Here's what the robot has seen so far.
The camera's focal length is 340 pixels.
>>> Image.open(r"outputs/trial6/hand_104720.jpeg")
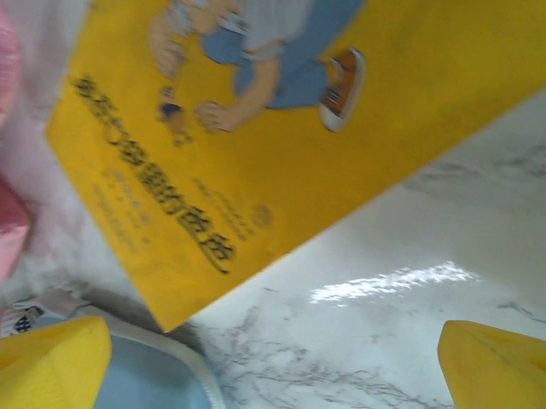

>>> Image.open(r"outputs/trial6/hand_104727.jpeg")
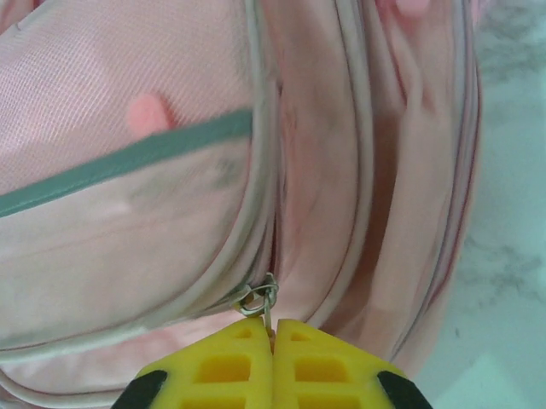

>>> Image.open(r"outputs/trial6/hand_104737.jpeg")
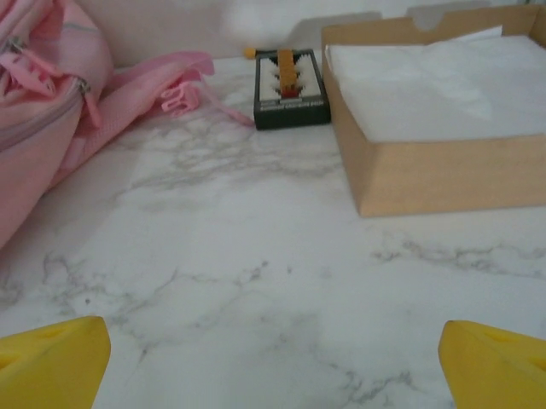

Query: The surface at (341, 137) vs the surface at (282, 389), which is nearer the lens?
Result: the surface at (282, 389)
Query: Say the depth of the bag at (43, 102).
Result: 248 mm
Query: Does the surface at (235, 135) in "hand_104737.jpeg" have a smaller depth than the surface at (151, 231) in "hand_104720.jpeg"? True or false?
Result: false
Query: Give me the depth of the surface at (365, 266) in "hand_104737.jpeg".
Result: 191 mm
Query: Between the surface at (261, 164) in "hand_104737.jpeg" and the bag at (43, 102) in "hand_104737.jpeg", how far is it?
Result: 169 mm
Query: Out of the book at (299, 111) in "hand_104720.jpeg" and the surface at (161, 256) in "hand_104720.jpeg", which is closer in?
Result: the book at (299, 111) in "hand_104720.jpeg"
